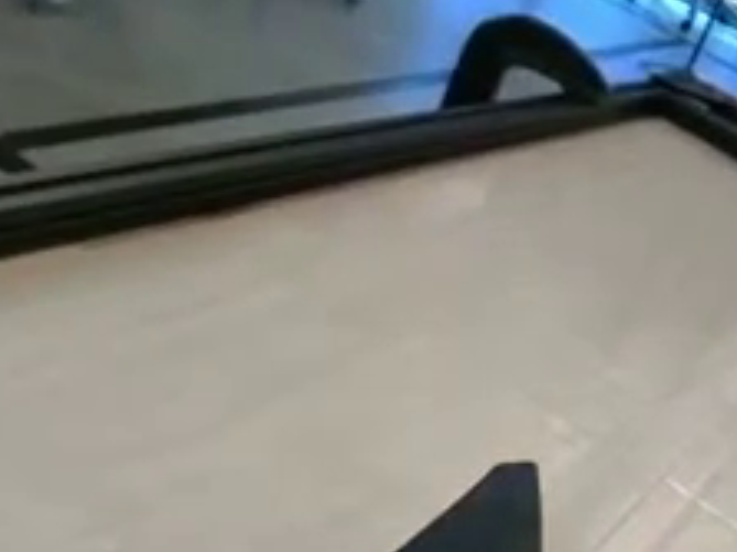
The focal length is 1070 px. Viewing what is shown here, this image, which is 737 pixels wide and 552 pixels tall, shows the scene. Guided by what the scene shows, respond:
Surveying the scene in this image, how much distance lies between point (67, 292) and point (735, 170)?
51.1cm

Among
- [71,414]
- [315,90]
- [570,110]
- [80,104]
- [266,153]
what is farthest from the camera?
[315,90]

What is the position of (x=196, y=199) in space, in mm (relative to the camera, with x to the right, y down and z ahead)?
(-66, -30, 448)

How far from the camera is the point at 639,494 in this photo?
0.375 meters

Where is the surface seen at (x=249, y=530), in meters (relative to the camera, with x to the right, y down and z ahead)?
(-0.032, 0.072, 0.309)

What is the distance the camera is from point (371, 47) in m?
3.432

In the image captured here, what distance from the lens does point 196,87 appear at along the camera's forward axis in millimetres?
2745

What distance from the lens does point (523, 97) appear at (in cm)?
66.5

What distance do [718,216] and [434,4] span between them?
3.554 meters

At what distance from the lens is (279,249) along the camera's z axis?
0.450 m

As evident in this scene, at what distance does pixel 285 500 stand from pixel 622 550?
0.113 meters

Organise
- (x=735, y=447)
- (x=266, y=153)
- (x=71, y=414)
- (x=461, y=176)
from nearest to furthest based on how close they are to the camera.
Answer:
(x=71, y=414) → (x=735, y=447) → (x=266, y=153) → (x=461, y=176)

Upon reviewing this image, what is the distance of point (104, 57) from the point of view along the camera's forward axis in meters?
2.730

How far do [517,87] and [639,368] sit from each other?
31.8 cm

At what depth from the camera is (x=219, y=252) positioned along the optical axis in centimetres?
43.4

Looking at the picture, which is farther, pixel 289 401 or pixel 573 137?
pixel 573 137

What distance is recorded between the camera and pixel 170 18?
3089mm

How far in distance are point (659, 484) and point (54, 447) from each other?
0.208m

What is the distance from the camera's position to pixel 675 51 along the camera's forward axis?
448.5 centimetres

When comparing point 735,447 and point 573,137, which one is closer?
point 735,447

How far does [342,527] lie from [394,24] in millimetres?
3513

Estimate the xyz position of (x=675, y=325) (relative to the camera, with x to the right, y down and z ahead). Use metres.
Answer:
(0.148, 0.024, 0.500)
